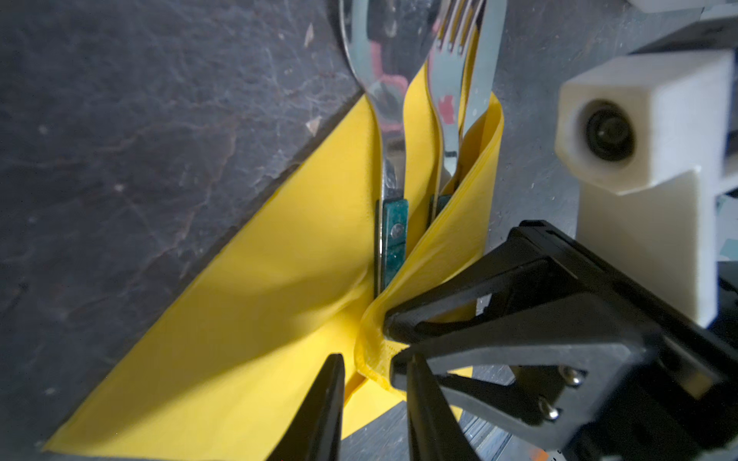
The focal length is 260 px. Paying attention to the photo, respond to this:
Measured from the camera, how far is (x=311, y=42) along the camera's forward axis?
8.0cm

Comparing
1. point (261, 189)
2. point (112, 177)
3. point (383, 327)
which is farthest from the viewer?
point (383, 327)

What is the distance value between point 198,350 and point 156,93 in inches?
2.83

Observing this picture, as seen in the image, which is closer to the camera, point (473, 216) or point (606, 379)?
point (606, 379)

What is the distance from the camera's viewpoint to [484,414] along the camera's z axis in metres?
0.11

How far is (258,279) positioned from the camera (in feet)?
0.29

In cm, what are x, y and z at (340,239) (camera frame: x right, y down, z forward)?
(-1.4, 0.7, 10.6)

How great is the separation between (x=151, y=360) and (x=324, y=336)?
0.194 feet

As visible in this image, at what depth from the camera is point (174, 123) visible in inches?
2.60

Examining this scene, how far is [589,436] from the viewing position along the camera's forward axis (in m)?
0.10

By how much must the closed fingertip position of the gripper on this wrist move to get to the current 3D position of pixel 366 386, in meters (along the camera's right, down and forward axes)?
(-0.003, 0.030, 0.042)

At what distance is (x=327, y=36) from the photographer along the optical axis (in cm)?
8.2

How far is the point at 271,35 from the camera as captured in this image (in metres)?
0.07

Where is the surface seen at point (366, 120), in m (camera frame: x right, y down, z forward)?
(-0.003, -0.035, 0.095)

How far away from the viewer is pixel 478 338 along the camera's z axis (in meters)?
0.10

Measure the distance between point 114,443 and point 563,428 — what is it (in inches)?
6.21

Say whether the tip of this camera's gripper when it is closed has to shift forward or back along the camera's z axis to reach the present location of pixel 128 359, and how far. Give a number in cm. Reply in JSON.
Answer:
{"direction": "back", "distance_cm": 2.1}

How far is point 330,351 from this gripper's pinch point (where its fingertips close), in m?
0.03

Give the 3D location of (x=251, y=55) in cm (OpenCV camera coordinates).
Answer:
(-3.4, -4.3, 7.2)

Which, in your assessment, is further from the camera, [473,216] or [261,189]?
[473,216]

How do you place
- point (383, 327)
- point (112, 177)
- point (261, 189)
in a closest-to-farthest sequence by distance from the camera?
point (112, 177)
point (261, 189)
point (383, 327)

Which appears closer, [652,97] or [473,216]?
[652,97]

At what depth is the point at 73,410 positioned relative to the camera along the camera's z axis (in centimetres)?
7.1

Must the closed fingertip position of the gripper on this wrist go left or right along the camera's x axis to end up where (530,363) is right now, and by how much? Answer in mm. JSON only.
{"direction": "right", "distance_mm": 56}

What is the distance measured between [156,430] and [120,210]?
2.72 inches

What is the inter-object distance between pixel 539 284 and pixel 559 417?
5.0cm

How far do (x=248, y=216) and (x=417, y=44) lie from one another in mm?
85
